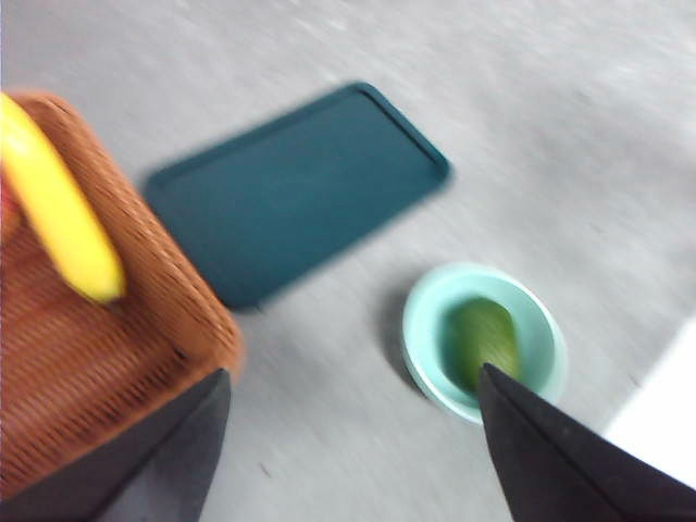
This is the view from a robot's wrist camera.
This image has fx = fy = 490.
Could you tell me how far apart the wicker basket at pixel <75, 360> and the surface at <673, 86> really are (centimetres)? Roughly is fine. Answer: ~75 cm
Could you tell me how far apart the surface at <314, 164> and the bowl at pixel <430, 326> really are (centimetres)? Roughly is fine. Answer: ~19 cm
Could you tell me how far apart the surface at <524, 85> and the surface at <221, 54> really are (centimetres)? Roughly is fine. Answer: ~35 cm
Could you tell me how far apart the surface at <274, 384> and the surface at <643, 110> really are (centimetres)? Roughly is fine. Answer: ~56 cm
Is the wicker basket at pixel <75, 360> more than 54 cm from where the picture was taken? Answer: no
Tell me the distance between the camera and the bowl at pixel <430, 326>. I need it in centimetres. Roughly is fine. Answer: ~41 cm
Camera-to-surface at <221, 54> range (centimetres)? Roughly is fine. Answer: ~53 cm
